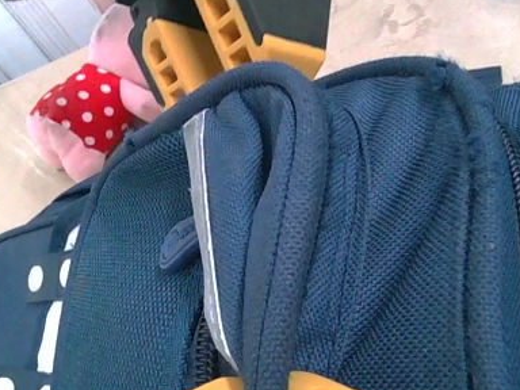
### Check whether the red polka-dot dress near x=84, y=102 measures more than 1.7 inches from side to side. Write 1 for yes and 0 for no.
1

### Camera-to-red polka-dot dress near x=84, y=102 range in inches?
17.7

